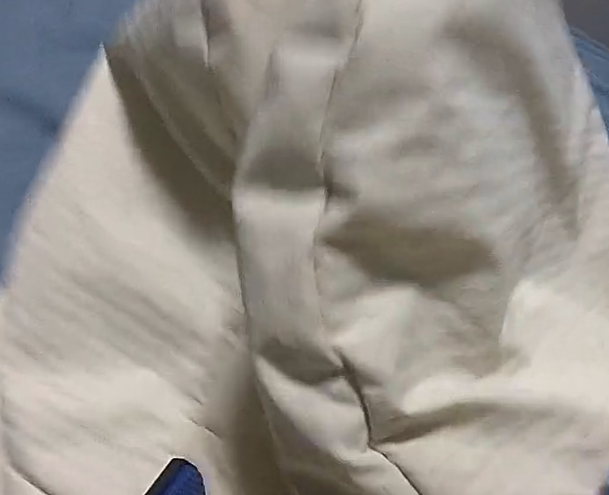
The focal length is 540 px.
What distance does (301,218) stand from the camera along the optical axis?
96mm

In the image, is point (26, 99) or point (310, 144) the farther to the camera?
point (26, 99)

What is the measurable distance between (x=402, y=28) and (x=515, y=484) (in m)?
0.093

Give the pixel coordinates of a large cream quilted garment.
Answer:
(409, 272)

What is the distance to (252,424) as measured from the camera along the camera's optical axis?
129 mm

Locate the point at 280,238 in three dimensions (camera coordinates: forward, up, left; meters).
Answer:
(0.097, 0.002, 0.004)

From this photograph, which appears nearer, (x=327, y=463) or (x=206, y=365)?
(x=327, y=463)

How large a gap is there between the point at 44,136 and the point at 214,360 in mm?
308

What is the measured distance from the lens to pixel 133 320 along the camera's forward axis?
0.139 metres

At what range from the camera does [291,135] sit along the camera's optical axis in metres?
0.095

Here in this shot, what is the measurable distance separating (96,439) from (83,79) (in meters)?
0.390

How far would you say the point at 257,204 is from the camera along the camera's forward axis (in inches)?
3.91

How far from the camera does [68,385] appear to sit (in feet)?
0.434

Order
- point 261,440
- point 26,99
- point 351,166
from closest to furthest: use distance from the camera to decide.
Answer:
point 351,166
point 261,440
point 26,99

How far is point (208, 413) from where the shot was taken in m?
0.132

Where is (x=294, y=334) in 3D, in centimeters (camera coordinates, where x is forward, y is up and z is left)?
(9.6, -1.5, 0.2)

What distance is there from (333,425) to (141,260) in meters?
0.073

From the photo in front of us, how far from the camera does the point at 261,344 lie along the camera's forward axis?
100 millimetres
